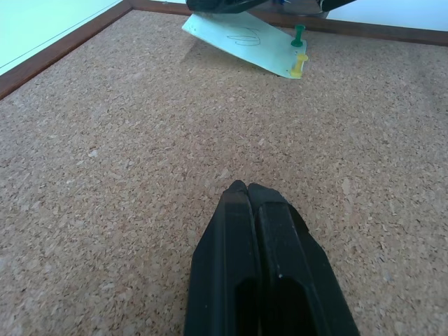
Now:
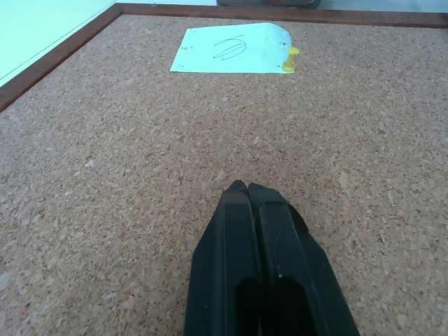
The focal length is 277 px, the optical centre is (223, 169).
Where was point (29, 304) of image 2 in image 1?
[24, 289]
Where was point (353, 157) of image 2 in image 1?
[356, 165]
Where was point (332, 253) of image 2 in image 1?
[332, 257]
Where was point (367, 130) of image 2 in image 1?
[371, 139]
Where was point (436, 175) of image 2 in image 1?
[437, 187]
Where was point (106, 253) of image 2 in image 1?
[106, 244]
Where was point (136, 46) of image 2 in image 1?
[145, 41]
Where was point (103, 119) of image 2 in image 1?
[108, 111]
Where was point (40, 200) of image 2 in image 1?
[41, 187]
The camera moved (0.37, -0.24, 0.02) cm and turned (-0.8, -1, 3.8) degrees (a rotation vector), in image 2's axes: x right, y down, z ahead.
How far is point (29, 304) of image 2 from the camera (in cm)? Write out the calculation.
Same point in image 1: (24, 289)
Lens distortion: too large to triangulate
Depth by eye ≈ 8.9 cm
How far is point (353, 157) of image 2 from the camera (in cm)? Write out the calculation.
Same point in image 1: (356, 165)
Lens distortion: small
With the camera's turn undone = (356, 165) rotated by (0.8, 1, -3.8) degrees = (361, 152)
Parallax in x = 361 − 353 = 8 px, too small to triangulate
Depth by eye ≈ 11.7 cm
